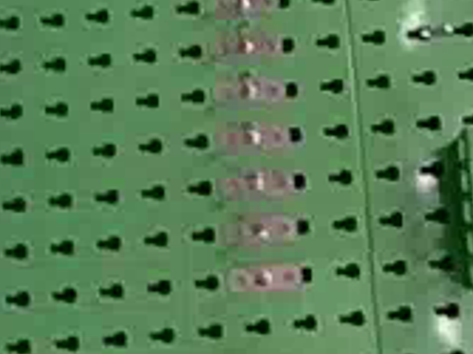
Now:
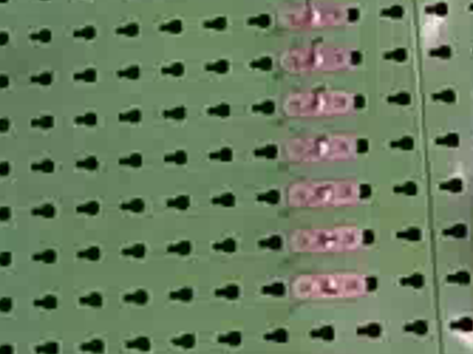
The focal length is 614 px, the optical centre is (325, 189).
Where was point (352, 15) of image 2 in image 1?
[283, 1]
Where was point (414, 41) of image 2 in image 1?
[347, 26]
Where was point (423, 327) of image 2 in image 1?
[360, 318]
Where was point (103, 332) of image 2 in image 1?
[30, 332]
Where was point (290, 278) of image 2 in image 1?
[224, 272]
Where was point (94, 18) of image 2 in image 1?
[17, 8]
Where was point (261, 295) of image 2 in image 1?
[195, 290]
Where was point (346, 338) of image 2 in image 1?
[282, 332]
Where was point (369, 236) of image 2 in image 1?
[304, 226]
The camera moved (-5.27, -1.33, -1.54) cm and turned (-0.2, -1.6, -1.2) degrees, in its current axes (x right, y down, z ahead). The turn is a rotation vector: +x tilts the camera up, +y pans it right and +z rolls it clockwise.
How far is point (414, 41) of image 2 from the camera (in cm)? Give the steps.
In image 1: (347, 26)
Lens distortion: small
With the camera's turn undone = (347, 26) rotated by (0.2, 1.6, 1.2) degrees = (368, 24)
Shift in x = 368 - 414 = -46 px
Pixels from centre = 368 - 325 = 43 px
Depth = (focal length * move right - pixels from centre * move ahead) / shift = (614 * (-5.27) - 43 * (-1.54)) / (-46) = (-3235.78 - (-66.22)) / (-46) = -3169.56 / (-46) = 68.9 cm
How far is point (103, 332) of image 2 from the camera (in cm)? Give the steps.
In image 1: (30, 332)
Lens distortion: small
With the camera's turn undone = (30, 332) rotated by (0.2, 1.6, 1.2) degrees = (48, 322)
Shift in x = 48 - 103 = -55 px
Pixels from centre = 48 - 325 = -277 px
Depth = (focal length * move right - pixels from centre * move ahead) / shift = (614 * (-5.27) - (-277) * (-1.54)) / (-55) = (-3235.78 - 426.58) / (-55) = -3662.36 / (-55) = 66.6 cm
